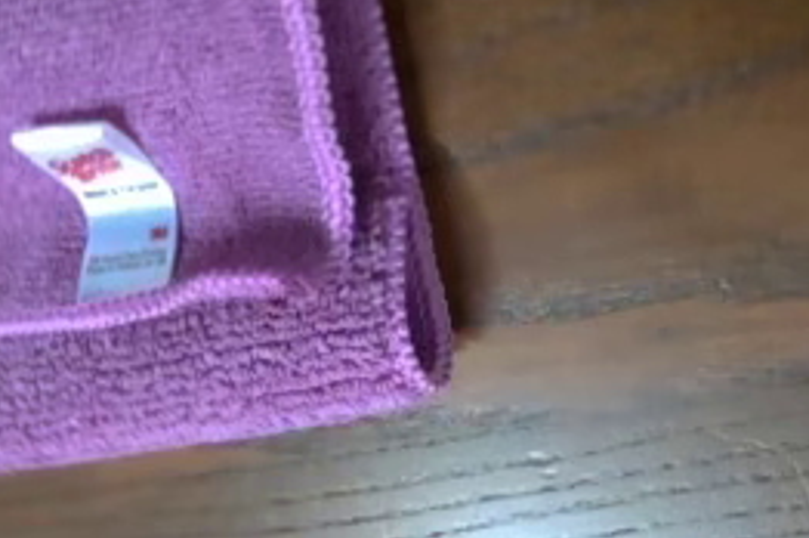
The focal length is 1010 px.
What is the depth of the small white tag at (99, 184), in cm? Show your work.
Real size ≈ 3.1 cm
Edges: (75, 126), (143, 288)
Size in pixels = sqrt((143 - 75)^2 + (288 - 126)^2) = 176 px
Distance from the camera = focal length * real size / size in pixels = 1010 * 3.1 / 176 = 17.8 cm
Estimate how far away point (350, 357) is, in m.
0.170
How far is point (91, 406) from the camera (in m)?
0.190
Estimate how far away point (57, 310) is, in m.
0.186
